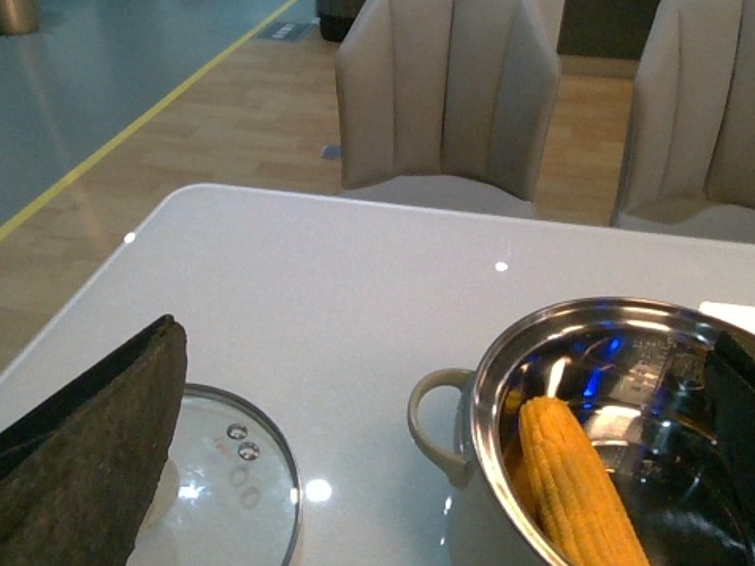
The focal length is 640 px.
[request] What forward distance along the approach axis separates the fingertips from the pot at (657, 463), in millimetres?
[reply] Roughly 221 millimetres.
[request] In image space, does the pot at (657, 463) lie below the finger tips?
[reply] Yes.
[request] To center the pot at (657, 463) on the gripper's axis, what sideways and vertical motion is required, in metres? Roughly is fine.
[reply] Right: 0.19 metres, then down: 0.31 metres.
